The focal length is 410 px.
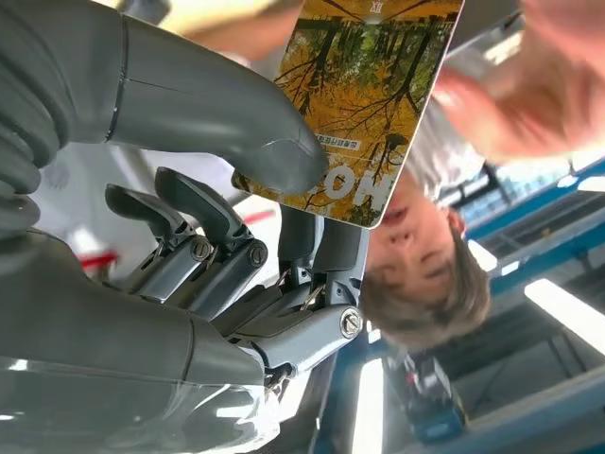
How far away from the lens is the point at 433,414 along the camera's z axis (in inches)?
84.83

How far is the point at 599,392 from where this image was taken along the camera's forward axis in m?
2.066

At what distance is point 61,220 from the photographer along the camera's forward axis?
54.80 inches

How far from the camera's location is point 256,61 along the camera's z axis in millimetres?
586

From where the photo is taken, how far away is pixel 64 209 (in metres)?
1.388

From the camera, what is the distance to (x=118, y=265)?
1.416m

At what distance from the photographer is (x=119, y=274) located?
1.423 meters
